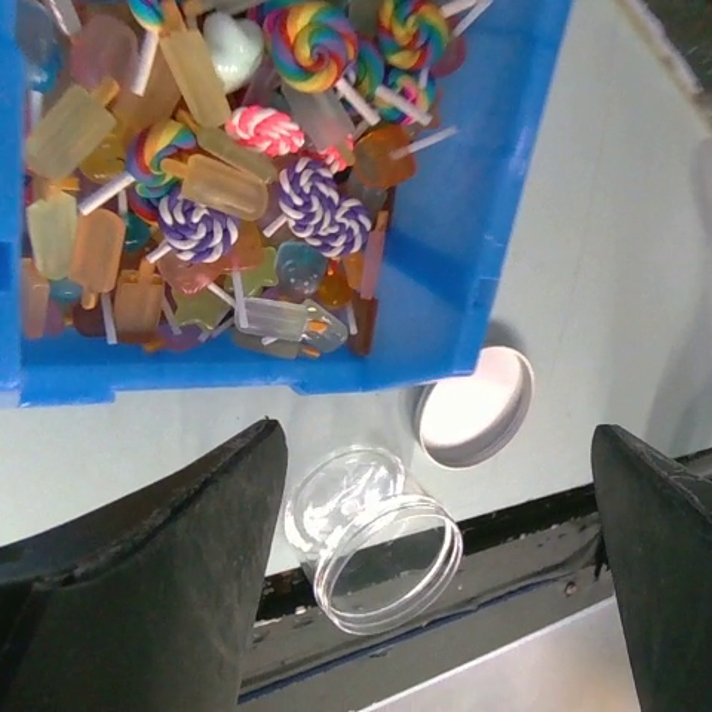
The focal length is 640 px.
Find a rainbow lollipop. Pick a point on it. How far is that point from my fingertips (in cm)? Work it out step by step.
Where the fingertips would meet: pixel (434, 433), depth: about 14.9 cm
Rainbow lollipop: pixel (312, 70), depth: about 20.0 cm
Ahead = object depth - fingertip depth = 20.0 - 14.9 = 5.1 cm
Right of the fingertips: about -3.9 cm
Down from the fingertips: about -10.8 cm
Total distance = sqrt(ahead^2 + right^2 + down^2) = sqrt(5.1^2 + (-3.9)^2 + (-10.8)^2) = 12.6 cm
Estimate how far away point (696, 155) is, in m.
0.422
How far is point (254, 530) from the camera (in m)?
0.124
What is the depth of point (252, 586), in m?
0.123
